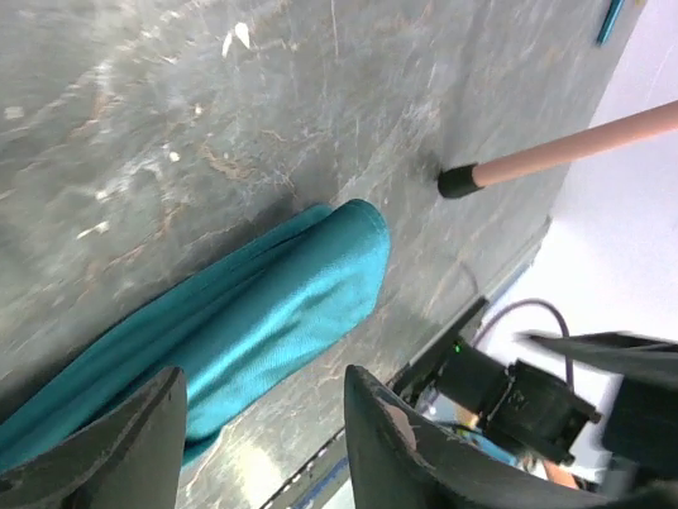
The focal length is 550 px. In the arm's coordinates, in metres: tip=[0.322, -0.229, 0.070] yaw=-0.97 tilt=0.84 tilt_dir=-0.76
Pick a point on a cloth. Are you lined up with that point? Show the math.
Cloth: at (258, 313)
Spot straight below the gripper: (126, 280)
Error right in the picture ~ 0.035 m
Error up in the picture ~ -0.022 m
Picture right, in the arm's axes = (cos(yaw), sin(yaw)) = (cos(-0.97), sin(-0.97)) = (0.565, -0.825)
Picture up, in the arm's axes = (-sin(yaw), cos(yaw)) = (0.825, 0.565)
Move = error right * picture right + error up * picture up = 0.035 * (0.565, -0.825) + (-0.022) * (0.825, 0.565) = (0.002, -0.041) m
New position = tip + move = (0.322, -0.229) + (0.002, -0.041) = (0.324, -0.270) m
Distance to move = sqrt(0.002**2 + (-0.041)**2) = 0.041 m
Lined up (within 0.02 m)? 0.041 >= 0.02, so no
